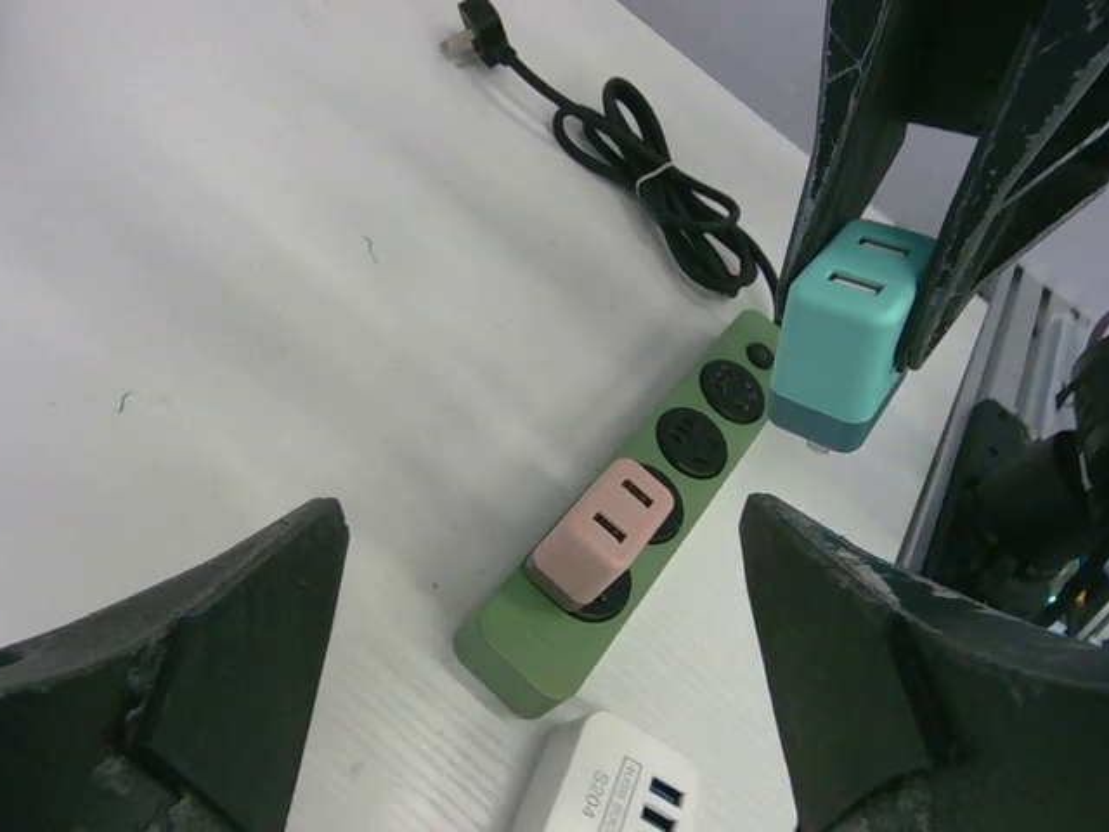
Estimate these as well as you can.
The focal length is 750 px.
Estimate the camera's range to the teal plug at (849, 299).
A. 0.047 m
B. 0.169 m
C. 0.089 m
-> B
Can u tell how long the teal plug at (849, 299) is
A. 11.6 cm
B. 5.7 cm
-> B
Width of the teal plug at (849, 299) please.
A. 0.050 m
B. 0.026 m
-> B
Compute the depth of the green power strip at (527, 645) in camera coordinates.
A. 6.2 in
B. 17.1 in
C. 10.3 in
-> C
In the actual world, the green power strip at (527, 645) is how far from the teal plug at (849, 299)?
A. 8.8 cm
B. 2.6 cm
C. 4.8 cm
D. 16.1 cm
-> D
